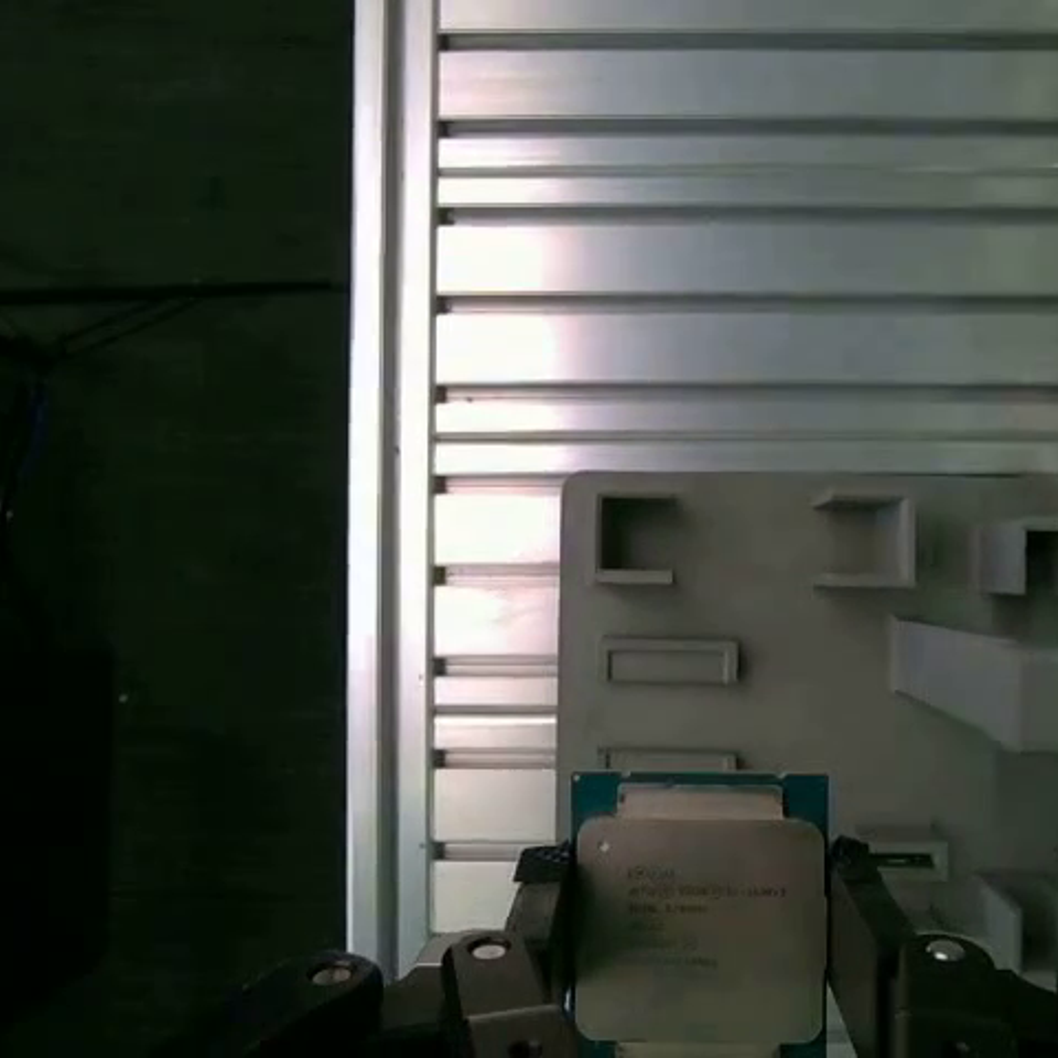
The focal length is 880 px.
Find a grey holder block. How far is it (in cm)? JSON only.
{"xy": [1037, 699], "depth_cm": 23.4}
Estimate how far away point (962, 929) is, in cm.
36.1
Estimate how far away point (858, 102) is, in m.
0.39
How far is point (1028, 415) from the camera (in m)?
0.38
